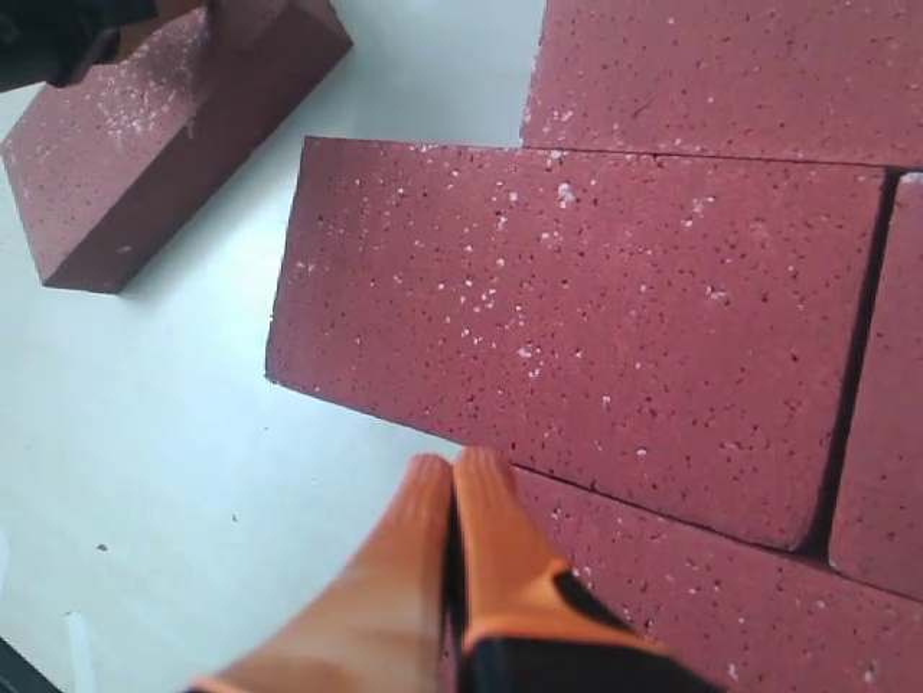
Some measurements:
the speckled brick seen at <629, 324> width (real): 115mm
